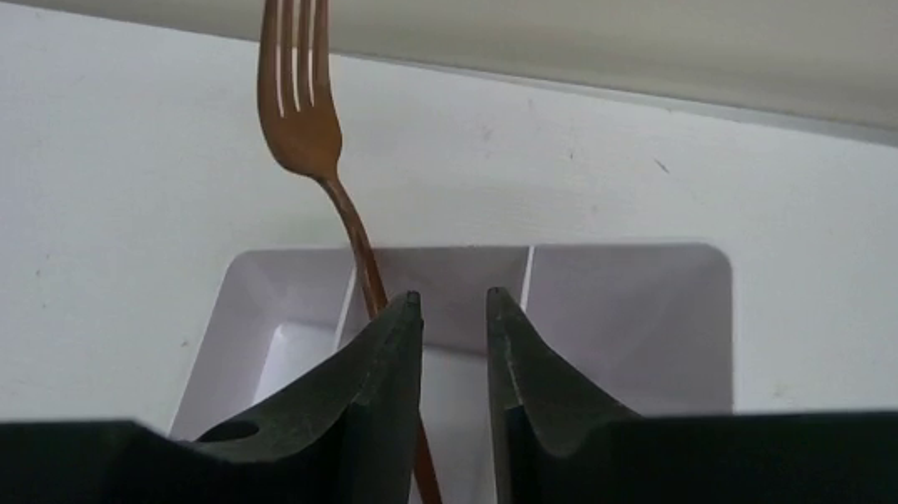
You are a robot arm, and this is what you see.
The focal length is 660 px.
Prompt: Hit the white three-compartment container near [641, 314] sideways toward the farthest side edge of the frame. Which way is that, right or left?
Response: left

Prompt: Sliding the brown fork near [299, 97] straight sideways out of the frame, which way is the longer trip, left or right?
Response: right

